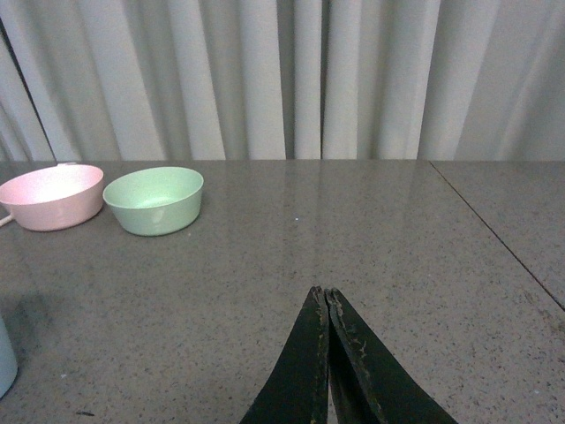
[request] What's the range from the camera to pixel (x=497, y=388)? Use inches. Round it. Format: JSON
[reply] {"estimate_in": 10}
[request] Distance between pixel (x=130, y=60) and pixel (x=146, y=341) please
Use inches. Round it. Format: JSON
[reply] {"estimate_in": 19}
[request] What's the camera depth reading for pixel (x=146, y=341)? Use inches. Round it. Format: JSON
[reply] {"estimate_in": 11}
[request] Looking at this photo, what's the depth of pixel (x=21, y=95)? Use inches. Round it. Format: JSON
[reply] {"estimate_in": 23}
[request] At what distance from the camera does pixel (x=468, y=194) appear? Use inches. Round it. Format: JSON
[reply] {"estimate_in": 20}
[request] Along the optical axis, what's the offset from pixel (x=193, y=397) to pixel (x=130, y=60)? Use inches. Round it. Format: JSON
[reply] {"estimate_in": 13}
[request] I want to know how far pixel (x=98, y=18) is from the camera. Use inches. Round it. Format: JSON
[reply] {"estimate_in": 21}
